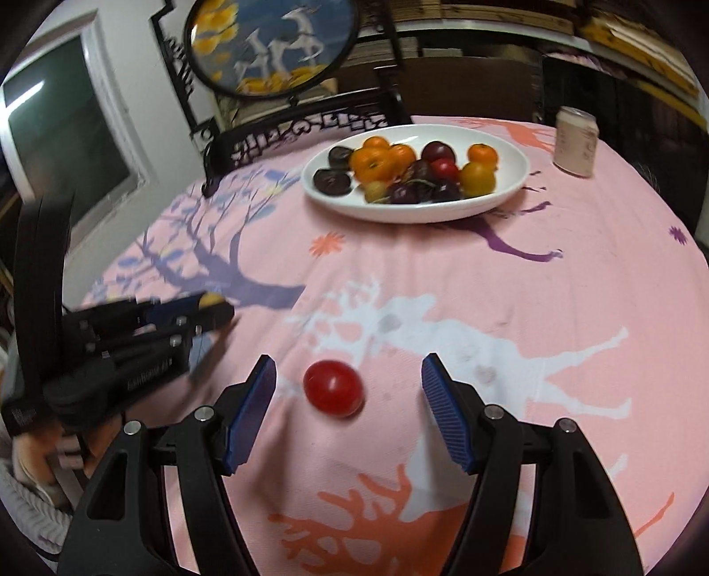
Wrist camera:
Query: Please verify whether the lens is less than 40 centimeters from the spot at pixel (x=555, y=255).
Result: yes
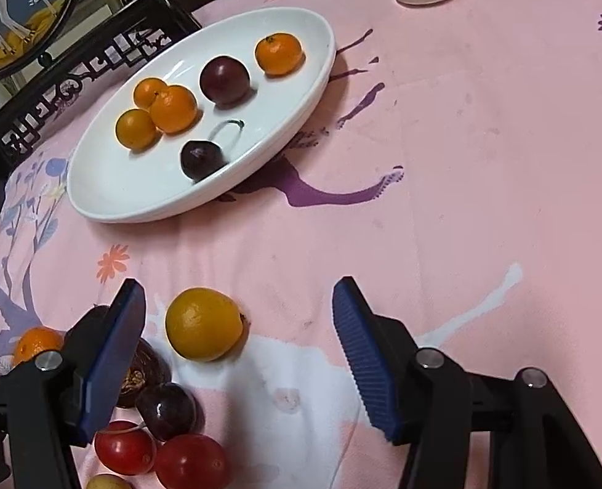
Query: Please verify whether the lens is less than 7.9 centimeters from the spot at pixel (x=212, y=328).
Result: no
